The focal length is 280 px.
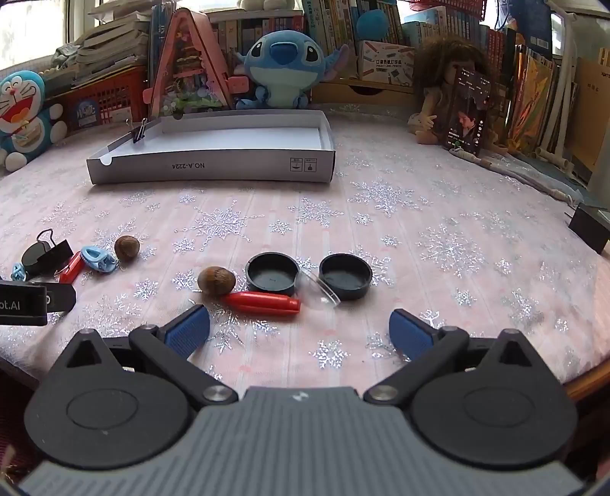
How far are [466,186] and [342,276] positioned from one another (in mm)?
250

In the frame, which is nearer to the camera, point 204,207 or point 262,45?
point 204,207

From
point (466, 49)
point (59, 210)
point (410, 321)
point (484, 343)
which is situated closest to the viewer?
point (484, 343)

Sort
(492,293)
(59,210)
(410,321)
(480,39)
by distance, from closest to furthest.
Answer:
(410,321)
(492,293)
(59,210)
(480,39)

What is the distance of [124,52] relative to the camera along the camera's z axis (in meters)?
0.43

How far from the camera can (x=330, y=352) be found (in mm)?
140

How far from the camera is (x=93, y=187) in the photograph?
0.28 meters

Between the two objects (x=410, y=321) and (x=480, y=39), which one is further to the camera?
(x=480, y=39)

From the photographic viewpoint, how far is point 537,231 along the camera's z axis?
242 mm

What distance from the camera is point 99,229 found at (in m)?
0.22

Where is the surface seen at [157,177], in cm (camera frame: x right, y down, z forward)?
(-16.3, -7.4, 28.5)

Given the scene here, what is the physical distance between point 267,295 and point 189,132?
414 mm

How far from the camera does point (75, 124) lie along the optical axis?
53.0 centimetres

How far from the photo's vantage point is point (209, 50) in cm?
41.1

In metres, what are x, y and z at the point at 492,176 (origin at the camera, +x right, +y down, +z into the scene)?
(0.293, -0.103, 0.358)

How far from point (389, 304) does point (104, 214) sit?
27.1 cm

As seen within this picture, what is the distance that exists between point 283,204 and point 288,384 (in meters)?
0.17

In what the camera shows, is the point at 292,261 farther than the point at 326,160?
No

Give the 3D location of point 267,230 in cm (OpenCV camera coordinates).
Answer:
(-2.8, -1.0, 22.3)

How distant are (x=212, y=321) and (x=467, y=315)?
158mm

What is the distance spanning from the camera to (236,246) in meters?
0.20

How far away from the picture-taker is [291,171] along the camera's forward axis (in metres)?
0.28

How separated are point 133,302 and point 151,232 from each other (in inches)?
3.02
